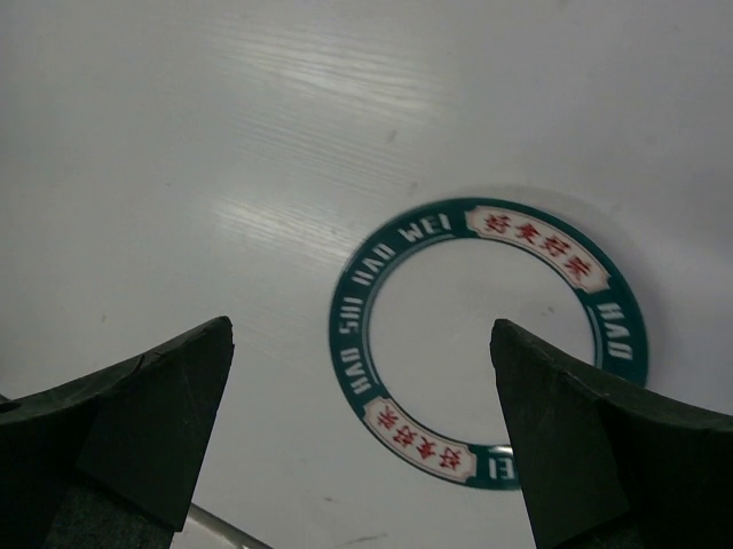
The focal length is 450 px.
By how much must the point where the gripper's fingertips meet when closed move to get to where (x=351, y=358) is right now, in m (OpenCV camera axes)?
(-0.013, 0.044, 0.177)

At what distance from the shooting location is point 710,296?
0.251 meters

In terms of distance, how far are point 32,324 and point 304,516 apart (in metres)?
0.353

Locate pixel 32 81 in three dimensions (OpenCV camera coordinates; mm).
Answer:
(-300, -167, 389)

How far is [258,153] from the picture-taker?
327 mm

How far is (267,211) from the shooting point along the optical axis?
33.7cm

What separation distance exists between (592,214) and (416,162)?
0.362 ft

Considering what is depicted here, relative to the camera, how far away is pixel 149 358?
10.5 centimetres

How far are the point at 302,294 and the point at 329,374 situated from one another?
67 mm

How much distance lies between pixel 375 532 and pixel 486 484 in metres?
0.130

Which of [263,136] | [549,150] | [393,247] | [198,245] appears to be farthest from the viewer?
[198,245]

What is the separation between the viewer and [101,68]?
35.8 centimetres

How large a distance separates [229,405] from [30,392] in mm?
288

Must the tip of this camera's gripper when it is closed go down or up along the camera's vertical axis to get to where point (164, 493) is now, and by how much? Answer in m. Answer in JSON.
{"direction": "down", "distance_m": 0.033}

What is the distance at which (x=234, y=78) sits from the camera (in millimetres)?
319

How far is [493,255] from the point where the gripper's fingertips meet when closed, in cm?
15.8

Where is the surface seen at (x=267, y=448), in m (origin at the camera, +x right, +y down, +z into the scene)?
(-0.097, 0.158, 0.400)

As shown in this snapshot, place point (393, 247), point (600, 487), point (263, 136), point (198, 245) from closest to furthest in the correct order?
1. point (600, 487)
2. point (393, 247)
3. point (263, 136)
4. point (198, 245)

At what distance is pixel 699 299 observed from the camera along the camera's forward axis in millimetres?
253

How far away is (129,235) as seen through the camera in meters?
0.393

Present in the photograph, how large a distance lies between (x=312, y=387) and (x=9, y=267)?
361 mm

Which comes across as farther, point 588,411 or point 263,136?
point 263,136

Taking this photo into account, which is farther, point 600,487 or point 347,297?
point 347,297

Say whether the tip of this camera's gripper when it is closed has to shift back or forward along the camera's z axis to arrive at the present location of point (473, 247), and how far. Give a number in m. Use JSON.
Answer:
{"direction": "forward", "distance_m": 0.136}

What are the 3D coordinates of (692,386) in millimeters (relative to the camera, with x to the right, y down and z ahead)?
(189, 68, 265)

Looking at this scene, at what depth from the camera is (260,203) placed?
33.7 centimetres

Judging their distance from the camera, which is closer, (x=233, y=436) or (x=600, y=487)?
(x=600, y=487)
